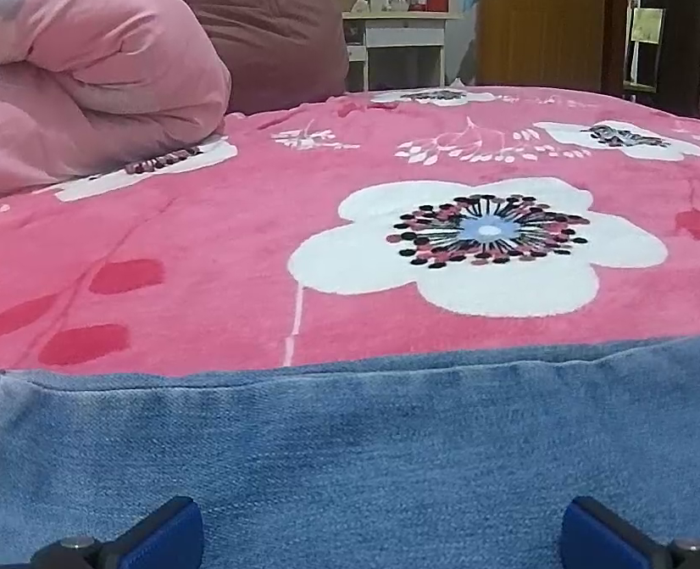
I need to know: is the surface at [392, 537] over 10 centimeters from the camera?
Yes.
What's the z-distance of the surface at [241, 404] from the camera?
Approximately 17.5 centimeters.
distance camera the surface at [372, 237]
Approximately 40.9 centimeters.
